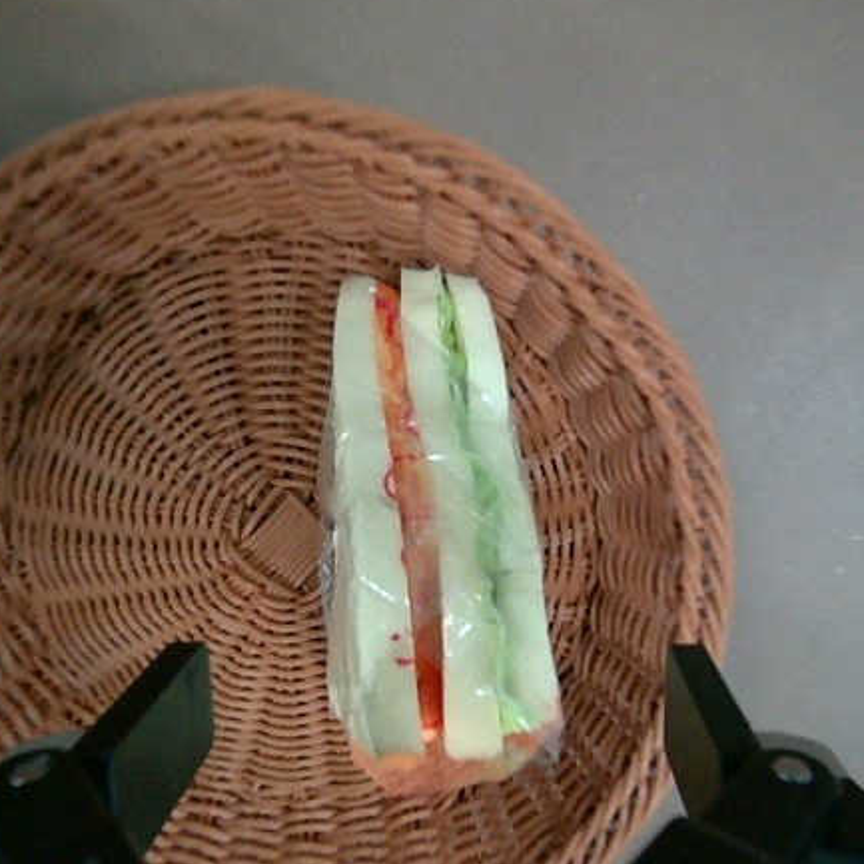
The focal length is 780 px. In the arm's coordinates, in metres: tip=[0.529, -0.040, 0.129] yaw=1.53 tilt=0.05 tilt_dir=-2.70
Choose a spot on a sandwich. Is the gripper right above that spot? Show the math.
Sandwich: pixel (441, 665)
Where the gripper would land: (456, 601)
Gap right in the picture ≈ -0.003 m
Gap up in the picture ≈ -0.014 m
Picture right, in the arm's axes = (cos(yaw), sin(yaw)) = (cos(1.53), sin(1.53)) = (0.041, 0.999)
Picture up, in the arm's axes = (-sin(yaw), cos(yaw)) = (-0.999, 0.041)
Move = gap right × picture right + gap up × picture up = -0.003 × (0.041, 0.999) + (-0.014) × (-0.999, 0.041) = (0.014, -0.004) m
New position = tip + move = (0.529, -0.040) + (0.014, -0.004) = (0.543, -0.044) m
Length of the move = √(0.014² + (-0.004)²) = 0.015 m
Lined up (within 0.02 m)? 0.015 < 0.02, so yes
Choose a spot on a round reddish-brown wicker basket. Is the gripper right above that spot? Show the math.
Round reddish-brown wicker basket: pixel (94, 342)
Where the gripper would land: (456, 601)
Gap right in the picture ≈ -0.135 m
Gap up in the picture ≈ 0.065 m
Picture right, in the arm's axes = (cos(yaw), sin(yaw)) = (cos(1.53), sin(1.53)) = (0.041, 0.999)
Picture up, in the arm's axes = (-sin(yaw), cos(yaw)) = (-0.999, 0.041)
Move = gap right × picture right + gap up × picture up = -0.135 × (0.041, 0.999) + 0.065 × (-0.999, 0.041) = (-0.070, -0.132) m
New position = tip + move = (0.529, -0.040) + (-0.070, -0.132) = (0.459, -0.172) m
Length of the move = √((-0.070)² + (-0.132)²) = 0.149 m
Lined up (within 0.02 m)? 0.149 ≥ 0.02, so no
